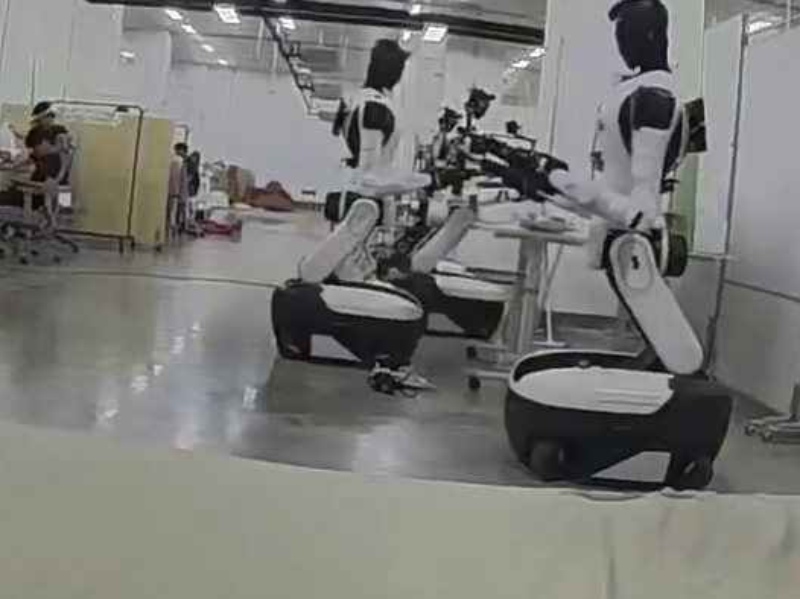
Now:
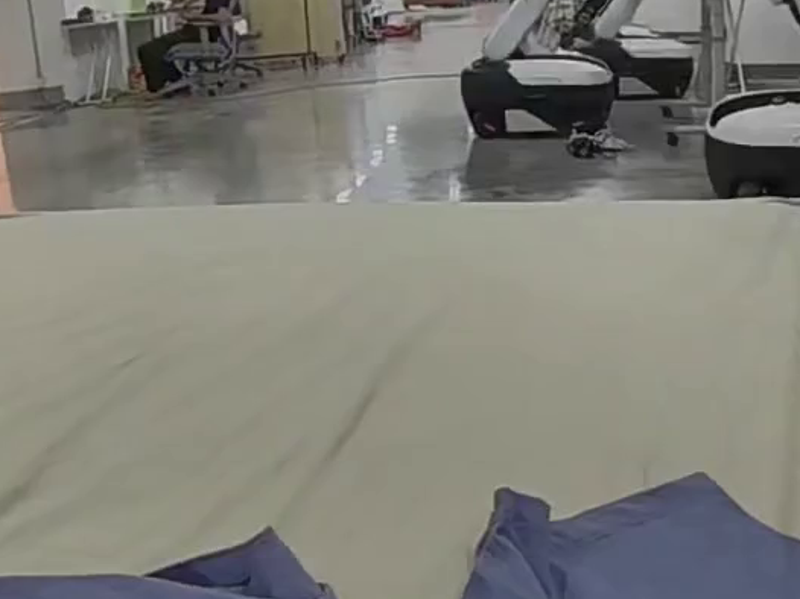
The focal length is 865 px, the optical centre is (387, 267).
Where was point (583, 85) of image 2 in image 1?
[392, 320]
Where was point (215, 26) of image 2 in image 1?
[40, 194]
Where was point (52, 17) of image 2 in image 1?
out of view
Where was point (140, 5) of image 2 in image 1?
out of view
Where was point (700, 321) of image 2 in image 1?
out of view
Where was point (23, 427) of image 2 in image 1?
out of view
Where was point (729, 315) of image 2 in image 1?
out of view
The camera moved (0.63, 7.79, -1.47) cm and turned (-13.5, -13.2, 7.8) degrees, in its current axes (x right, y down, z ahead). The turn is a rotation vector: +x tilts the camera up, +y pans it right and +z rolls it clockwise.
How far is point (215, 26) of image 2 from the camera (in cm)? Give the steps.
Same point in image 1: (40, 194)
Lens distortion: too large to triangulate
Estimated depth ≈ 716.0 cm
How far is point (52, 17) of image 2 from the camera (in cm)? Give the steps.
Same point in image 1: out of view, so can't triangulate
Estimated depth ≈ 699.3 cm
